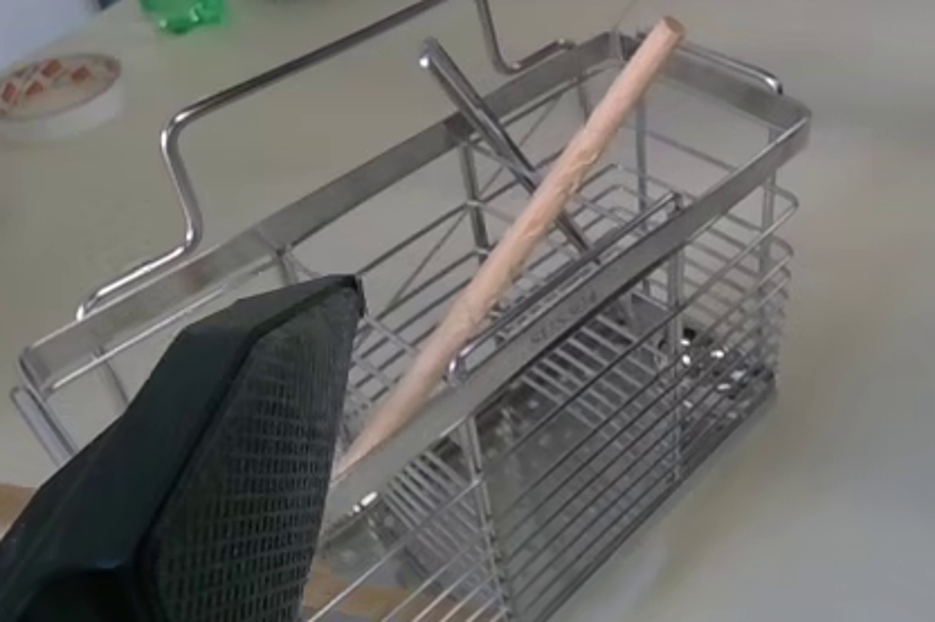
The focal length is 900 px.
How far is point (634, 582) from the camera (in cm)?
28.8
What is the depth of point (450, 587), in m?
0.28
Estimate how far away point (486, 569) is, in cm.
26.7
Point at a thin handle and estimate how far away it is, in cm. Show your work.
Pixel: (504, 263)
Opposite edges: (359, 464), (678, 24)
Size in the image = sqrt((678 - 359)**2 + (464 - 24)**2) = 543 px
Actual size ~ 10.7 cm
Distance = focal length * actual size / size in the image = 900 * 10.7 / 543 = 17.7 cm
